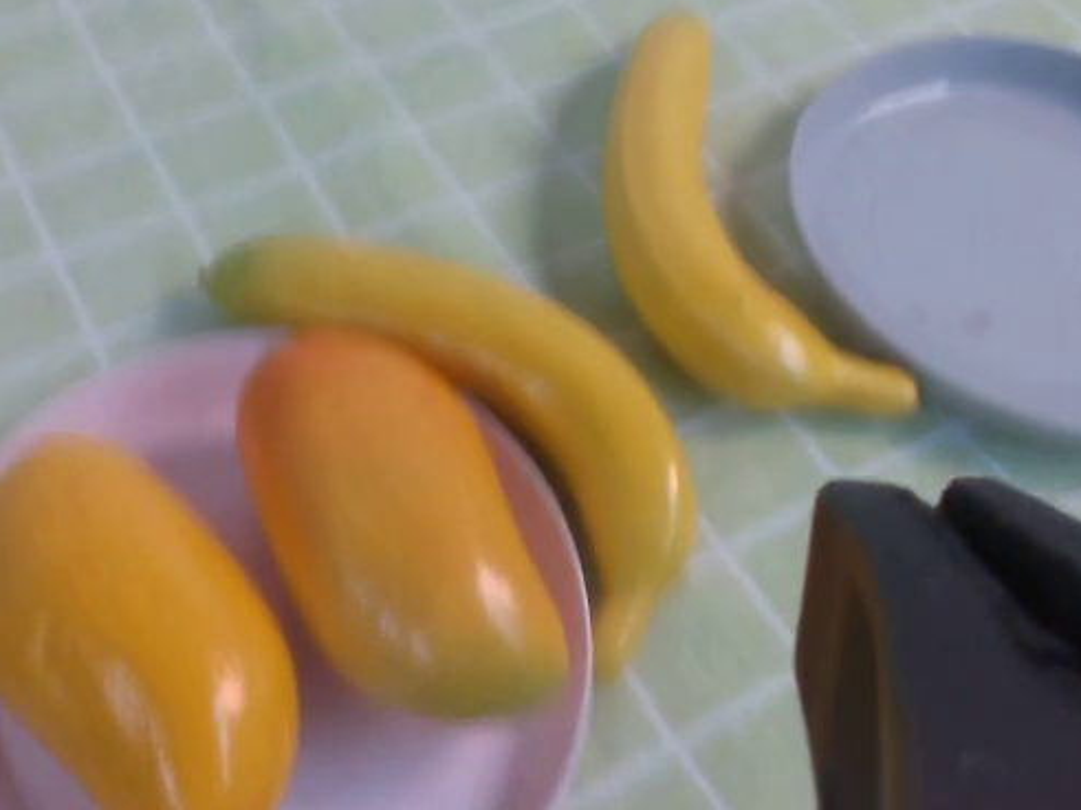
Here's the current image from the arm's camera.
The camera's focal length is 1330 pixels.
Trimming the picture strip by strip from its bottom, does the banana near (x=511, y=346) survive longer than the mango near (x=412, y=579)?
yes
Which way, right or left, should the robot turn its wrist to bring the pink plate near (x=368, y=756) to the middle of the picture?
left
